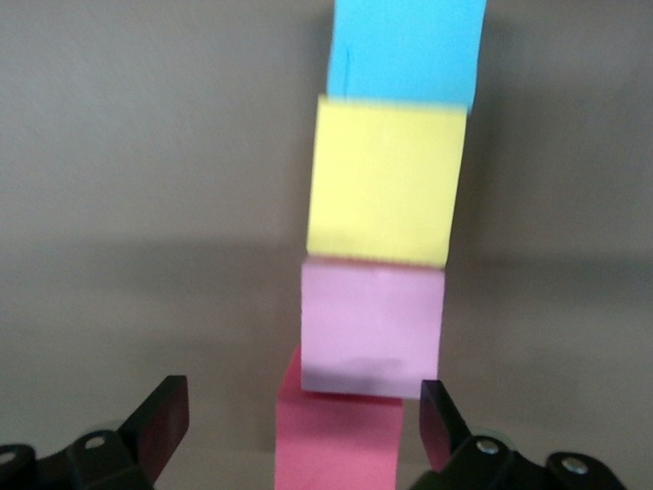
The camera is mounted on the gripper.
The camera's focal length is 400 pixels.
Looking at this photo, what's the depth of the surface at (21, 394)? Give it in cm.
26.3 cm
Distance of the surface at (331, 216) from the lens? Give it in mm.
166 mm
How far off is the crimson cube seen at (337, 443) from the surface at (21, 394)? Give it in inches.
8.9 in
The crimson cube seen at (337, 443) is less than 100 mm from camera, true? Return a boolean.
False
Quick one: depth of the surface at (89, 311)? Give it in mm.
248 mm
